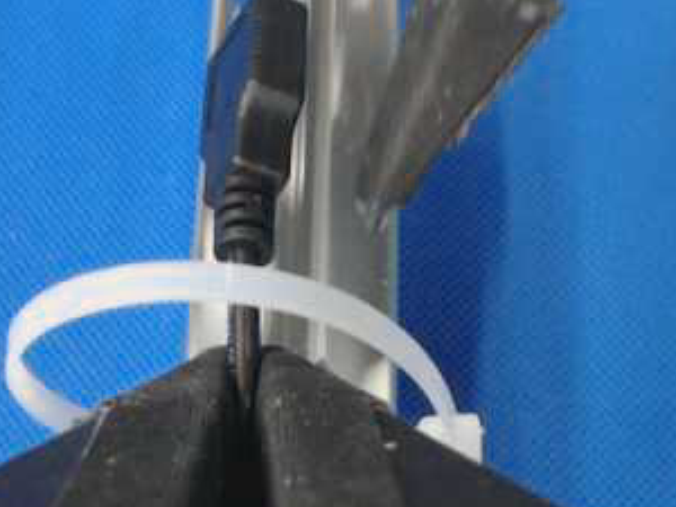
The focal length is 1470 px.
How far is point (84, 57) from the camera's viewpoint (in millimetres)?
254

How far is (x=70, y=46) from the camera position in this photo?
10.03 inches

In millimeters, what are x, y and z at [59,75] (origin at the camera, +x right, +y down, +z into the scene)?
(-48, -31, 251)

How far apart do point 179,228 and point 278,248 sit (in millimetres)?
33

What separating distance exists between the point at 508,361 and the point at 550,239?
2.4cm

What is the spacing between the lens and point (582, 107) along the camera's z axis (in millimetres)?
257

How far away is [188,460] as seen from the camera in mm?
114

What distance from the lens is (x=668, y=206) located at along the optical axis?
248mm

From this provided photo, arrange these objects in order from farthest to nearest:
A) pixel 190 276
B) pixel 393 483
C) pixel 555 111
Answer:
pixel 555 111 → pixel 190 276 → pixel 393 483

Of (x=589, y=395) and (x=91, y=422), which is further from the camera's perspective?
(x=589, y=395)

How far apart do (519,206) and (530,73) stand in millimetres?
28

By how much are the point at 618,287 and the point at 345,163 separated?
0.054m

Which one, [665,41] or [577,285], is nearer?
[577,285]

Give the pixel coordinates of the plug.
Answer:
(251, 91)

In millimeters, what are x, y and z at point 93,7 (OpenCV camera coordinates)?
(-43, -43, 259)

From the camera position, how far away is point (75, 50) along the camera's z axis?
0.254 meters

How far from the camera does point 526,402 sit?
8.97 inches

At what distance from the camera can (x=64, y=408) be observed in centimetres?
17.0
